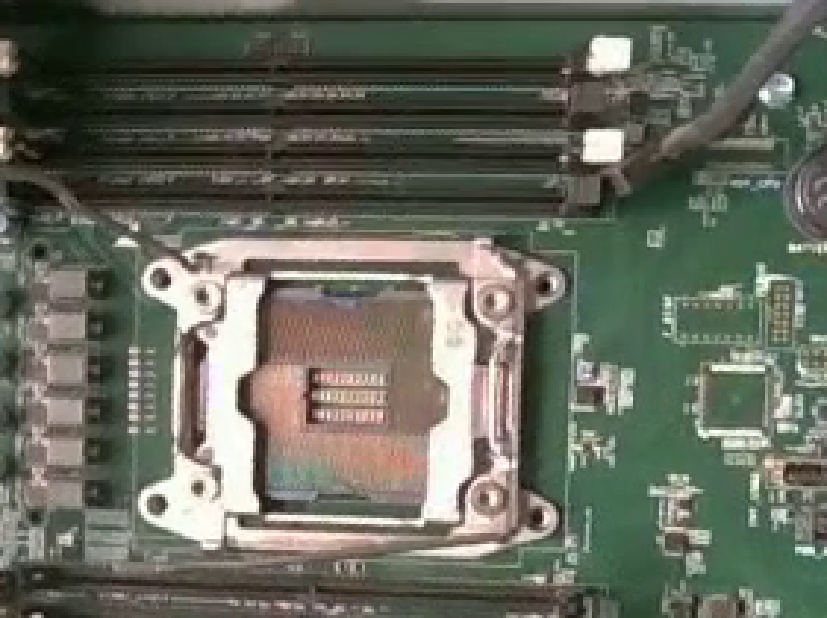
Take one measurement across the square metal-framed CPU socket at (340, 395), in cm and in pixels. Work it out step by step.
Real span ≈ 8.4 cm
Opposite edges: (172, 392), (520, 399)
Span in pixels = sqrt((520 - 172)^2 + (399 - 392)^2) = 348 px
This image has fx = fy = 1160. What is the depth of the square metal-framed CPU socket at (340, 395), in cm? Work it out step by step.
Depth = focal length * real span / span in pixels = 1160 * 8.4 / 348 = 28.0 cm
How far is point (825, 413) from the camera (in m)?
0.27
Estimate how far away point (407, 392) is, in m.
0.28
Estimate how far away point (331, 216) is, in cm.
28.2
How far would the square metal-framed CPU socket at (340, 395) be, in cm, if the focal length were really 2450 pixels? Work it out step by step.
Depth = focal length * real span / span in pixels = 2450 * 8.4 / 348 = 59.1 cm
